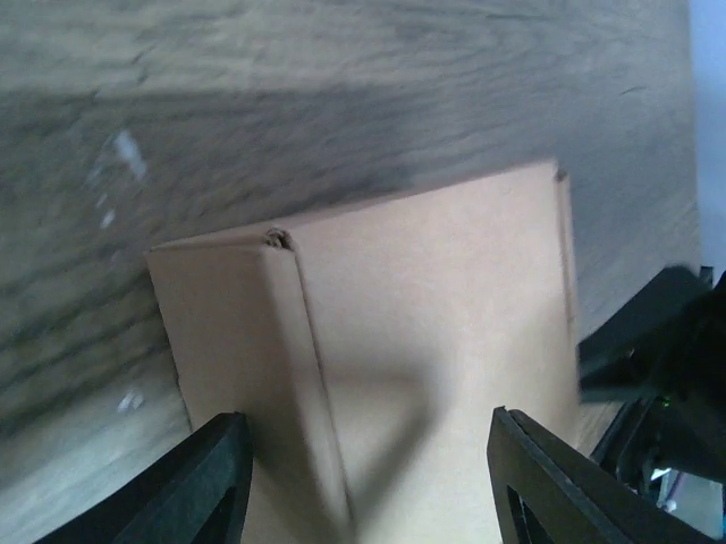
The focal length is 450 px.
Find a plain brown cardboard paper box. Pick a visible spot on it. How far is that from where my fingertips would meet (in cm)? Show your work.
Where the fingertips would meet: pixel (370, 437), depth ≈ 9.5 cm
Plain brown cardboard paper box: pixel (369, 329), depth ≈ 9.0 cm
Ahead = object depth - fingertip depth = 9.0 - 9.5 = -0.5 cm
Right of the fingertips ≈ 0.0 cm
Down from the fingertips ≈ -2.4 cm
Total distance = √(ahead² + right² + down²) = √((-0.5)² + 0.0² + (-2.4)²) = 2.5 cm
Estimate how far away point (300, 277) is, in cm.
7.9
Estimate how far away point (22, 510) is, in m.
0.100
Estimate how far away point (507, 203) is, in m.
0.123
